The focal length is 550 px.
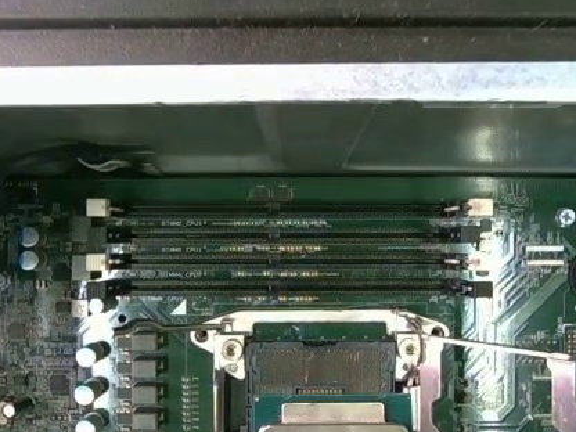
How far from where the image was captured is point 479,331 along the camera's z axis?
8.51 inches

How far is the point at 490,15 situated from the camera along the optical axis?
0.071 metres

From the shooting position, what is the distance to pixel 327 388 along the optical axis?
0.694 ft

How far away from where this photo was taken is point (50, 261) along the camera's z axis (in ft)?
0.725

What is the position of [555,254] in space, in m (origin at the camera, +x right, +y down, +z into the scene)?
(0.108, 0.015, 0.217)

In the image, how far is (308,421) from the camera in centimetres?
14.8

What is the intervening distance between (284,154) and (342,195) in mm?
43

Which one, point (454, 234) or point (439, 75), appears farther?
point (454, 234)

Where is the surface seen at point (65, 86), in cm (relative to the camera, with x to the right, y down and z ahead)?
(-2.9, -1.7, 7.3)

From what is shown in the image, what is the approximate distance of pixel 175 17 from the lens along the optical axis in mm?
72

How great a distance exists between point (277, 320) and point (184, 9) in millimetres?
160

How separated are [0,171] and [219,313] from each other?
94 mm

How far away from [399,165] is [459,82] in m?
0.138

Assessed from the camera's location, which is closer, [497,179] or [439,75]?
[439,75]

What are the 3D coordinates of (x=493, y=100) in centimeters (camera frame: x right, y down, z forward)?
(2.7, -1.5, 7.2)

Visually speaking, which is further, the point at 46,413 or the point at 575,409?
the point at 46,413

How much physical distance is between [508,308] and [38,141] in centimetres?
18.2

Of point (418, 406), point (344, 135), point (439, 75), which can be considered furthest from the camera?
point (418, 406)

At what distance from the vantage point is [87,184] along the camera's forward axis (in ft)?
0.729

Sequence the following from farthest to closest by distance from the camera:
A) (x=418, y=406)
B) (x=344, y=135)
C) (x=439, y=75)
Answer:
(x=418, y=406) → (x=344, y=135) → (x=439, y=75)

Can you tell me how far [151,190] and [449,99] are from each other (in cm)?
16.8

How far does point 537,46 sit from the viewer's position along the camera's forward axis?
71 millimetres

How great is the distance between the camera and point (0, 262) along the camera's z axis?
0.728 ft
